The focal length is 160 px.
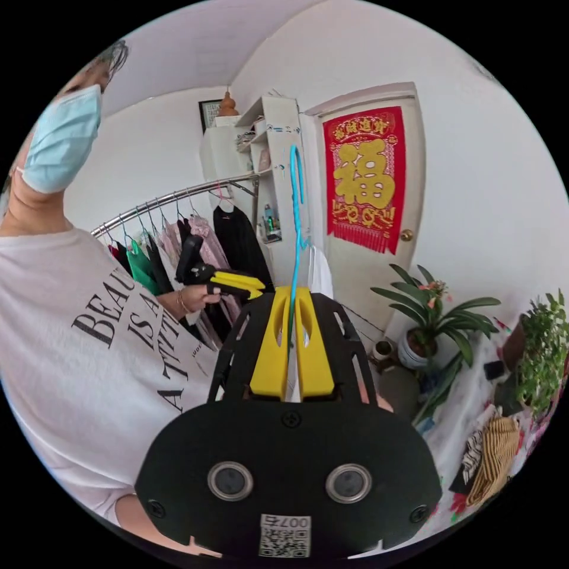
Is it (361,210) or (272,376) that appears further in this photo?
(361,210)

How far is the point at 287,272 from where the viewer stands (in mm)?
1456

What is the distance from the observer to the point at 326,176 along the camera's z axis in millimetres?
1047

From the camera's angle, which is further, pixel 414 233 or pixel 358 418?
pixel 414 233

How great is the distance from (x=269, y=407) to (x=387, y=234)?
113.8 centimetres

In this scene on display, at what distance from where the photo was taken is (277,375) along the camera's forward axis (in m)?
0.063

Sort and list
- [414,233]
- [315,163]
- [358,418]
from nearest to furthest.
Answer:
1. [358,418]
2. [414,233]
3. [315,163]

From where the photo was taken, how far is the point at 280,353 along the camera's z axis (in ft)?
0.235

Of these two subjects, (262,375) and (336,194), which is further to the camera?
(336,194)

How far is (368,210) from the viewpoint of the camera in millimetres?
933

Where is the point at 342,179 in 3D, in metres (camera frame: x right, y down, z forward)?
(0.395, -0.760, 0.963)

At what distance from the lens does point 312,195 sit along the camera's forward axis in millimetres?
1183

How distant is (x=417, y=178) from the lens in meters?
0.594

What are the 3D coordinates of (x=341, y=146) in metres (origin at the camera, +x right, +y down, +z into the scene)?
(0.370, -0.954, 0.831)

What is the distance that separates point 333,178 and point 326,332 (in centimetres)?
128.5

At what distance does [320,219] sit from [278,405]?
4.577 ft

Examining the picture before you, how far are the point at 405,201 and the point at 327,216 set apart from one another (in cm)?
62.8

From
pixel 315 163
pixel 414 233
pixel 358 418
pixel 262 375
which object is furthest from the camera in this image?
pixel 315 163

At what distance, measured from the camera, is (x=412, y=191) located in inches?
25.83

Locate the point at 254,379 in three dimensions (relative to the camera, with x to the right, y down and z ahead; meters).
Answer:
(-0.013, 0.037, 0.061)

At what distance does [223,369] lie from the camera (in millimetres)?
64

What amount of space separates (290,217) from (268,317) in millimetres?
1235

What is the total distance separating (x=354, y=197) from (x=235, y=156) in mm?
1284
